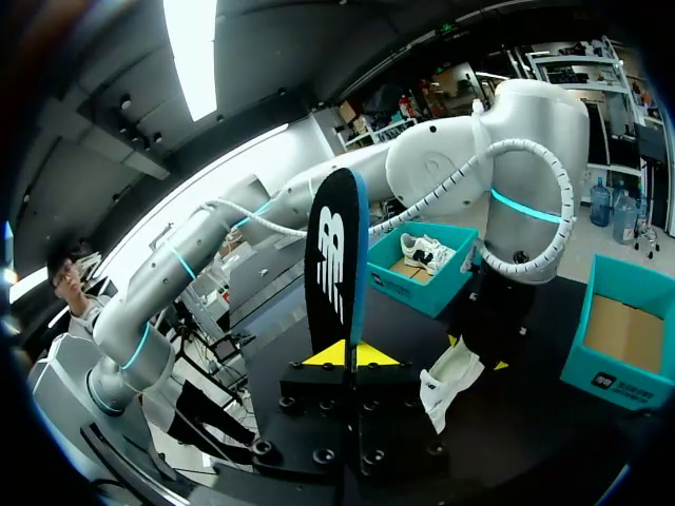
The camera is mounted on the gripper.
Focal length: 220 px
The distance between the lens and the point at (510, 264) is 0.18 m.
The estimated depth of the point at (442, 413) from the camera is 0.34 m.
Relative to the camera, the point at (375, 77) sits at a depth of 3.26 m.
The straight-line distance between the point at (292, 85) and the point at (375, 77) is 1.83 m.
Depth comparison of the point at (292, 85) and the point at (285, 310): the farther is the point at (292, 85).
